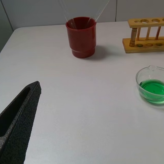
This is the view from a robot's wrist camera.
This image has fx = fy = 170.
Q: camera to the red cup near <81, 36> distance pls
Use a full sentence.
A: Along the camera's viewing axis, the red cup near <81, 36> is 16.8 inches out.
Q: What's the actual width across the red cup near <81, 36>? Tell me briefly.
A: The red cup near <81, 36> has a width of 2.9 inches.
Q: How long is the red cup near <81, 36> physically? Use a full sentence.
A: In the real world, the longest dimension of the red cup near <81, 36> is about 4.6 inches.
